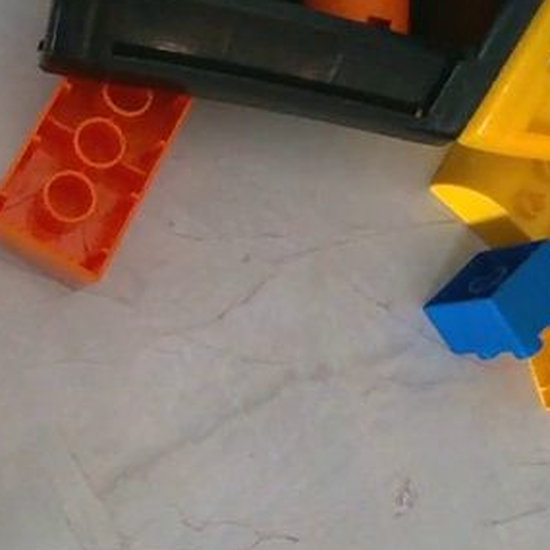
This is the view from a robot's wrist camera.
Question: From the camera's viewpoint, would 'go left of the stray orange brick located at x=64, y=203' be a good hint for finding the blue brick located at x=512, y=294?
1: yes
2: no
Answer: 2

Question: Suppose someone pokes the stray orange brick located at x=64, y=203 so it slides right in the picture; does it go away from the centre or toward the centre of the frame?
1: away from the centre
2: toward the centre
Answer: 2

